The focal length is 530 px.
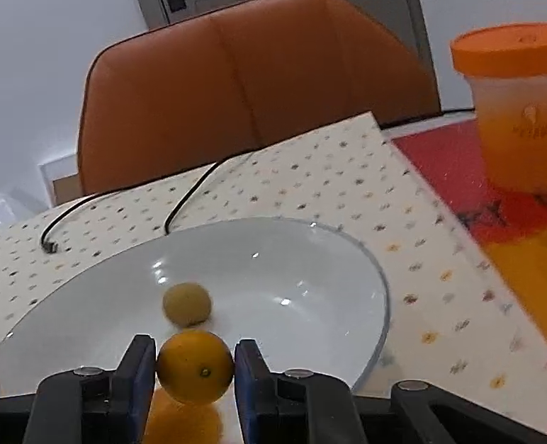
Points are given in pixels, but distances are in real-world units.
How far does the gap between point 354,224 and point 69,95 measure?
154.0cm

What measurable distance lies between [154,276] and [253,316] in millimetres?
73

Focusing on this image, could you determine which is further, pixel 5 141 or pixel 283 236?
pixel 5 141

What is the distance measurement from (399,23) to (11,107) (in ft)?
4.44

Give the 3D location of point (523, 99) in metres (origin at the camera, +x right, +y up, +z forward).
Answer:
(0.167, 0.079, 0.317)

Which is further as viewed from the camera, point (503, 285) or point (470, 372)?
point (503, 285)

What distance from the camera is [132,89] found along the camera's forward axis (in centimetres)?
64.2

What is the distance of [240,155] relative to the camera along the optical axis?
560mm

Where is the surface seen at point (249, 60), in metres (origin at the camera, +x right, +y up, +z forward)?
(-0.029, 0.220, 0.700)

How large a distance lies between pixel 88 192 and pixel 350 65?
0.38m

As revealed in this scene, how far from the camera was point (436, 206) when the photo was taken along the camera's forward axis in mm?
354

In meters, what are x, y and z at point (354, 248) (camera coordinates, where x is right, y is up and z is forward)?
(0.041, -0.013, 0.268)

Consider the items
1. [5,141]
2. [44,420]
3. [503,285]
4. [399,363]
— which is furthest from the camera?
[5,141]

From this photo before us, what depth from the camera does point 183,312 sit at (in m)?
0.29

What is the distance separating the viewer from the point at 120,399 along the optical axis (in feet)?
0.31

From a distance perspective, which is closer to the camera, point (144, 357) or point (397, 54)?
point (144, 357)

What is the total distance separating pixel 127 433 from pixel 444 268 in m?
0.23

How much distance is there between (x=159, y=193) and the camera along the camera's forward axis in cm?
52.3

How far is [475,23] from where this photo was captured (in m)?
1.28

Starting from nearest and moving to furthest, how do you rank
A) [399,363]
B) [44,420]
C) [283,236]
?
[44,420] < [399,363] < [283,236]

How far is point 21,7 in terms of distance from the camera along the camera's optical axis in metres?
1.51

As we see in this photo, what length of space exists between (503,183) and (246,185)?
223 mm

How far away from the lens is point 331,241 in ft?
0.93
